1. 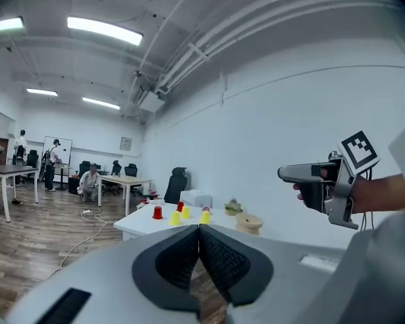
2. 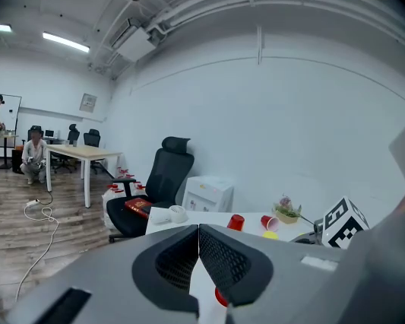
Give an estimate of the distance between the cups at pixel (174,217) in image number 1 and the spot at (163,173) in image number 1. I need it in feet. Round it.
7 feet.
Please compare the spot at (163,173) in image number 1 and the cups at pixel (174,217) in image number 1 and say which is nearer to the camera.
The cups at pixel (174,217) in image number 1.
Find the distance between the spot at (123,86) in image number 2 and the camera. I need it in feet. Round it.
8 feet.
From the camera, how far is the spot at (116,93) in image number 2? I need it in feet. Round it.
9 feet.
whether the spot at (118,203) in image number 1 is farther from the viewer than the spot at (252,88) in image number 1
Yep.
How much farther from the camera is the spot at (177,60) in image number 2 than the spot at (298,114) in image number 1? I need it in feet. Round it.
2 feet.
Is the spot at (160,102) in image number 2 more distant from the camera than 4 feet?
Yep.
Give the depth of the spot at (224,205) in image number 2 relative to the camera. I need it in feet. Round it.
3 feet.
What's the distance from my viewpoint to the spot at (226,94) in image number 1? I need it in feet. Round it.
5 feet.
